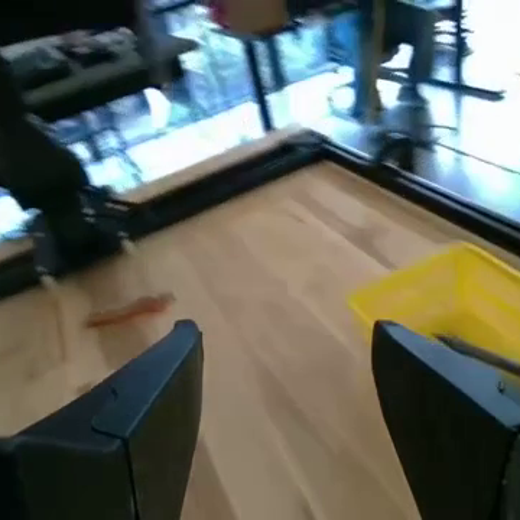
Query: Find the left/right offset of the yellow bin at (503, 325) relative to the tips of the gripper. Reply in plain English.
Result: About 17.9 cm to the right.
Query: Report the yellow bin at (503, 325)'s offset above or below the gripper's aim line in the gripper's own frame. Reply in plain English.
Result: Shift 11.4 cm down.
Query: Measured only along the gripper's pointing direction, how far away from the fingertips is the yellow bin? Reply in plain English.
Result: 21.5 cm in the pointing direction.
